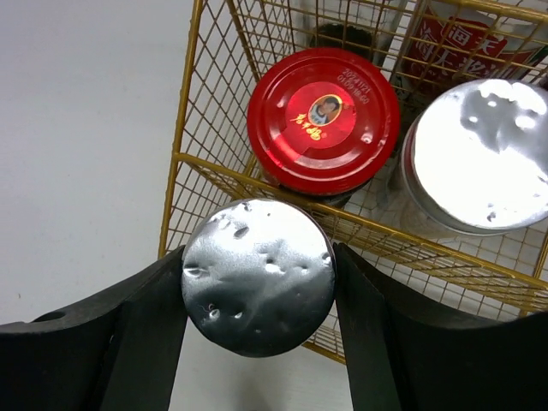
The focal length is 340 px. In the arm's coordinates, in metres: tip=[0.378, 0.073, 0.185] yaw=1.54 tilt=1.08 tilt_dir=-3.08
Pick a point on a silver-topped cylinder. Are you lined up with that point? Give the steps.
Silver-topped cylinder: pixel (258, 284)
Going straight down, the gripper lands at: (263, 251)
Gap right in the picture ≈ 0.004 m
Gap up in the picture ≈ -0.013 m
Picture right, in the arm's axes = (cos(yaw), sin(yaw)) = (cos(1.54), sin(1.54)) = (0.031, 1.000)
Picture up, in the arm's axes = (-sin(yaw), cos(yaw)) = (-1.000, 0.031)
Move = gap right × picture right + gap up × picture up = 0.004 × (0.031, 1.000) + (-0.013) × (-1.000, 0.031) = (0.013, 0.004) m
New position = tip + move = (0.378, 0.073) + (0.013, 0.004) = (0.391, 0.077) m
Length of the move = √(0.013² + 0.004²) = 0.014 m
Lined up (within 0.02 m)? 0.014 < 0.02, so yes
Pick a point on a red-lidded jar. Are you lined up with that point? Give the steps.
Red-lidded jar: pixel (324, 111)
Going straight down, the gripper lands at: (263, 251)
Gap right in the picture ≈ 0.028 m
Gap up in the picture ≈ 0.058 m
Picture right, in the arm's axes = (cos(yaw), sin(yaw)) = (cos(1.54), sin(1.54)) = (0.031, 1.000)
Picture up, in the arm's axes = (-sin(yaw), cos(yaw)) = (-1.000, 0.031)
Move = gap right × picture right + gap up × picture up = 0.028 × (0.031, 1.000) + 0.058 × (-1.000, 0.031) = (-0.057, 0.030) m
New position = tip + move = (0.378, 0.073) + (-0.057, 0.030) = (0.321, 0.103) m
Length of the move = √((-0.057)² + 0.030²) = 0.064 m
Lined up (within 0.02 m)? 0.064 ≥ 0.02, so no
